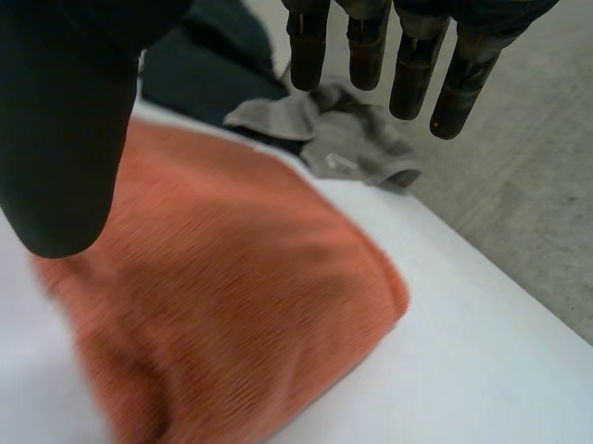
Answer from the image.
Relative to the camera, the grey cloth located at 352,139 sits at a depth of 61.8 centimeters.
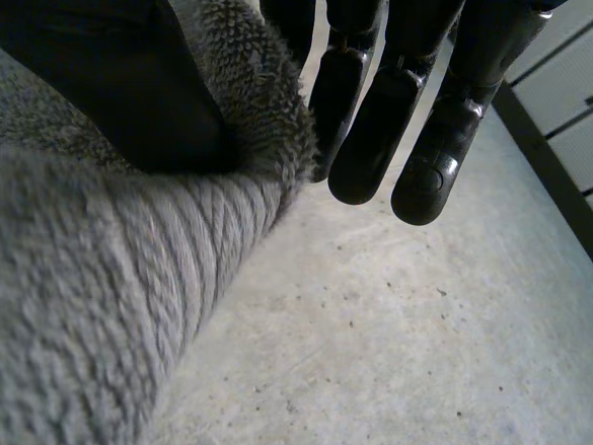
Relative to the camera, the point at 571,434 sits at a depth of 78.2 centimeters.
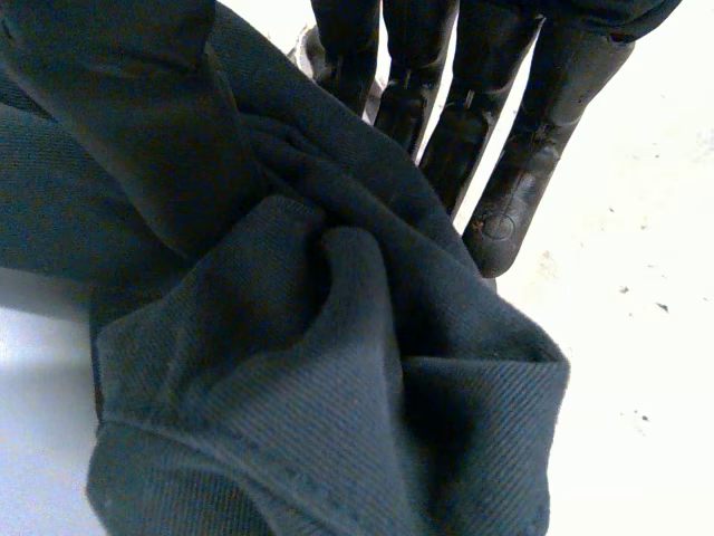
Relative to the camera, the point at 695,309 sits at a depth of 44.8 centimeters.
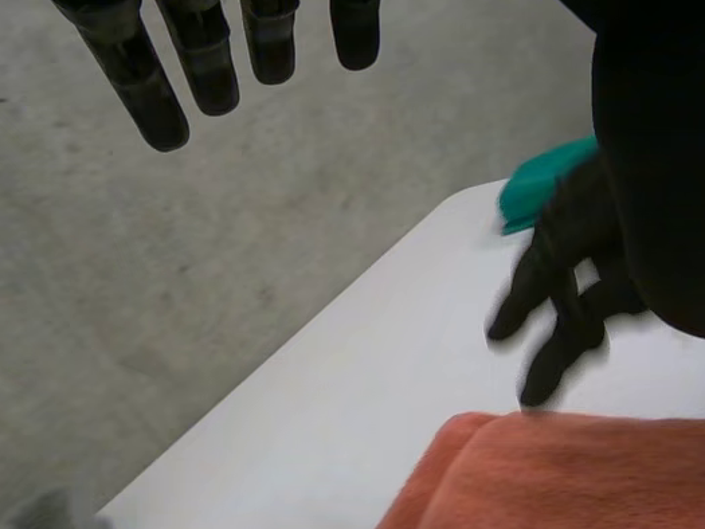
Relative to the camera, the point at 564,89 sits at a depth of 129.8 centimeters.
